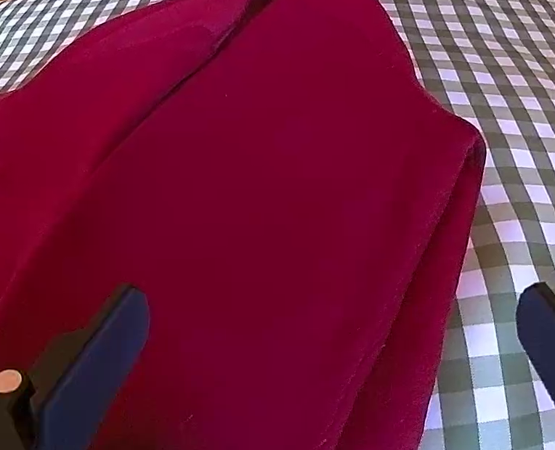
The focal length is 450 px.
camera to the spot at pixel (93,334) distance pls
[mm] 90
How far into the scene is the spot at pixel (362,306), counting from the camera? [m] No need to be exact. 0.19
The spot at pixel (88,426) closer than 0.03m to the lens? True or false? False.
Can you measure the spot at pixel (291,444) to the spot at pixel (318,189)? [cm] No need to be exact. 12
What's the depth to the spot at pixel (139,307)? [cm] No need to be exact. 11
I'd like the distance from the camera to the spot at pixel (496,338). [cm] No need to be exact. 19
